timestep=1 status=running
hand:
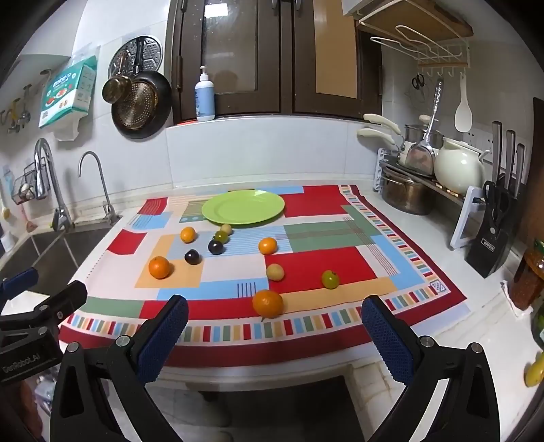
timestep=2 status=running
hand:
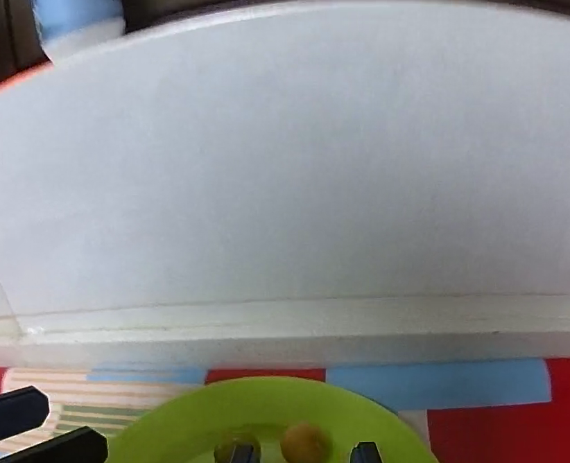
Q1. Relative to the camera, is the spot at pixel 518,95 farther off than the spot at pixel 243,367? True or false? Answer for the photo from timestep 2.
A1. False.

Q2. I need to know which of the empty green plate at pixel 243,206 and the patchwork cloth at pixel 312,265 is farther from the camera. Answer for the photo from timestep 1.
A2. The empty green plate.

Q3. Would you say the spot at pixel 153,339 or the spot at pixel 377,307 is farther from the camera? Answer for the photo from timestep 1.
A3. The spot at pixel 377,307.

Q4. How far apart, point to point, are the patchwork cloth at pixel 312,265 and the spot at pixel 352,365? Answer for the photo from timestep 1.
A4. 194 mm.

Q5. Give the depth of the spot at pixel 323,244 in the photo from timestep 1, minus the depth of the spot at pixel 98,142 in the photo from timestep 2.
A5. 169 mm.

